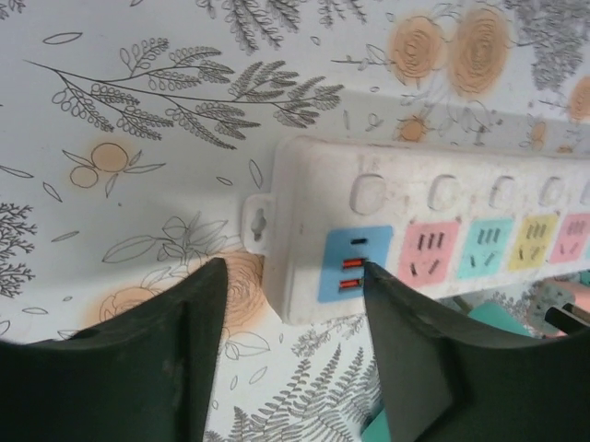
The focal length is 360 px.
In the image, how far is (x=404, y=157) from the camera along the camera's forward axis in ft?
0.478

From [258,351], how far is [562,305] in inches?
9.78

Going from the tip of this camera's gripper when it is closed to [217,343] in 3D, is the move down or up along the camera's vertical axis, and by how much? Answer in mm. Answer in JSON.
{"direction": "down", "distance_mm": 25}

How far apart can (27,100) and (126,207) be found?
4.6cm

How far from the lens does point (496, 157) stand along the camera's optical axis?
6.77 inches

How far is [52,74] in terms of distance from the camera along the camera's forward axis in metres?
0.113

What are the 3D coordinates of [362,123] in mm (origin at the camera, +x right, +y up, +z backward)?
(33, 46, -168)

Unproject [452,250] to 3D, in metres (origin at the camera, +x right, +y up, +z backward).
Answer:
(0.080, -0.015, -0.180)

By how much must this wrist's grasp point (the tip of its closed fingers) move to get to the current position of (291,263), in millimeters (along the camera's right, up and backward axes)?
(-1, 2, 7)

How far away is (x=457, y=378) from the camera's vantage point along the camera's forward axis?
61mm

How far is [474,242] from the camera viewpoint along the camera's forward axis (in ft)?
0.607

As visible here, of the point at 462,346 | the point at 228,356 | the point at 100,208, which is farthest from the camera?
the point at 228,356

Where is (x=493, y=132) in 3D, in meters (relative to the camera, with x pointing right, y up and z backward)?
(0.117, 0.052, -0.207)

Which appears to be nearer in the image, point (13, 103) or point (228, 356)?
point (13, 103)

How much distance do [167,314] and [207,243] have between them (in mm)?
69

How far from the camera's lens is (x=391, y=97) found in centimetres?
16.9

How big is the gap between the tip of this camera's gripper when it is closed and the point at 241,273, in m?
0.031

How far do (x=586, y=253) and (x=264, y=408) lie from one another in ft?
0.771

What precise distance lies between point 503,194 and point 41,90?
200 millimetres

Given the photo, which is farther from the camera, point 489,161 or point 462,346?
point 489,161

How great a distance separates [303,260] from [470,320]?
0.069 meters

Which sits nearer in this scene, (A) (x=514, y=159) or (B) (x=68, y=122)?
(B) (x=68, y=122)

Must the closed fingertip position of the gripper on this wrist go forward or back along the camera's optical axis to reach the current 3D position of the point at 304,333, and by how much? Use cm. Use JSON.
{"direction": "forward", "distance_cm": 5.0}

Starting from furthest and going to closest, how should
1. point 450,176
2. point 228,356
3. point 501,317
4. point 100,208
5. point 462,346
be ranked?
point 501,317
point 228,356
point 450,176
point 100,208
point 462,346

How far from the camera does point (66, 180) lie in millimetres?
125

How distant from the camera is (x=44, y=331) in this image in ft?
0.456

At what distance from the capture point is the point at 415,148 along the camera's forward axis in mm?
152
